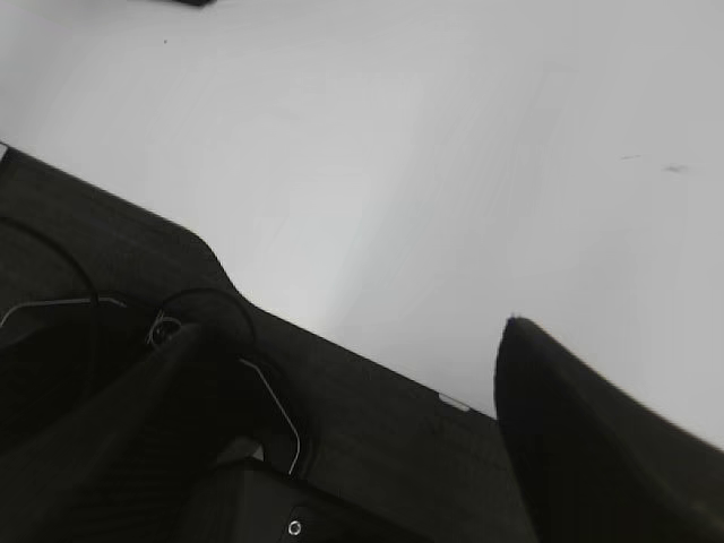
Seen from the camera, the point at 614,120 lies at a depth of 351 millimeters.
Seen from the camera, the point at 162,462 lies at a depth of 91 millimeters.
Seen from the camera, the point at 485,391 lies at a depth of 340 millimeters.
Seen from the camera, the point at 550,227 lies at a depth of 348 millimeters.
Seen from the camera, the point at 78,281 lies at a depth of 1180 millimeters.
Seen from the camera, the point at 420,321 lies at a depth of 346 millimeters.
